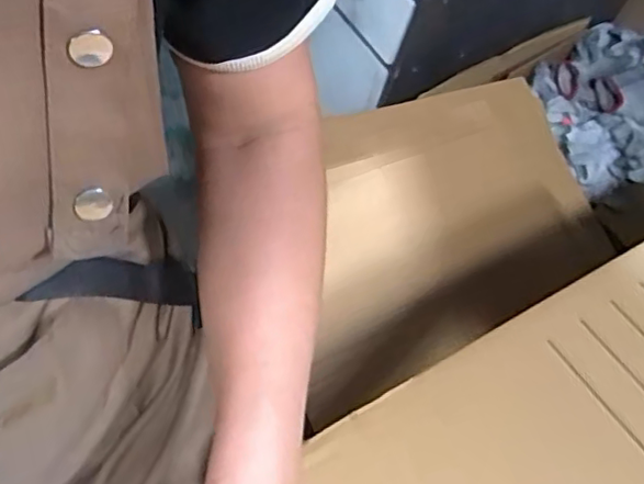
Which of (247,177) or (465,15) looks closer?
(247,177)

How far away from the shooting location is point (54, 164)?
22.7cm

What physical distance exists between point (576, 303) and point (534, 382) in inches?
3.13

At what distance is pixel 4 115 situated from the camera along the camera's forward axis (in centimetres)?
20.4

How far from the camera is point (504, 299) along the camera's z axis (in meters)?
0.92

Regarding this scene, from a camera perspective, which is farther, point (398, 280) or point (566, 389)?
point (398, 280)

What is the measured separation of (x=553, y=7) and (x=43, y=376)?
1154 mm

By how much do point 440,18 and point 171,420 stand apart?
0.77 meters

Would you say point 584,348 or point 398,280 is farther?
point 398,280

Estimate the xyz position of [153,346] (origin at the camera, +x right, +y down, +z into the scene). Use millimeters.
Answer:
(-116, 69, 452)

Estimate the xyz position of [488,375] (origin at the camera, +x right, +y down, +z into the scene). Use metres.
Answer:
(0.110, 0.087, 0.491)

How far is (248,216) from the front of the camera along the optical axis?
357 millimetres

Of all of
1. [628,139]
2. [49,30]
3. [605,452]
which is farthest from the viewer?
[628,139]

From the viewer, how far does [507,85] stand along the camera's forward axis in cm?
115.8

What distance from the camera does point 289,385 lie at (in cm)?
33.4

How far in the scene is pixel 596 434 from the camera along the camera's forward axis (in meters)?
0.48

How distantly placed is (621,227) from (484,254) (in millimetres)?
372

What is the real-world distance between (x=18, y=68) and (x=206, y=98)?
14.5 centimetres

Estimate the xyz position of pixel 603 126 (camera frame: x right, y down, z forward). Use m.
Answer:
(0.493, -0.213, 1.221)

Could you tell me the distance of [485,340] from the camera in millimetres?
509

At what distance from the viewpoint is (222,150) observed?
0.36 metres

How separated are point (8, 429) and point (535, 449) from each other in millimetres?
324

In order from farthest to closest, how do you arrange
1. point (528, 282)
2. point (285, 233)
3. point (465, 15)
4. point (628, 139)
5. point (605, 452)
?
point (628, 139) > point (465, 15) > point (528, 282) > point (605, 452) > point (285, 233)
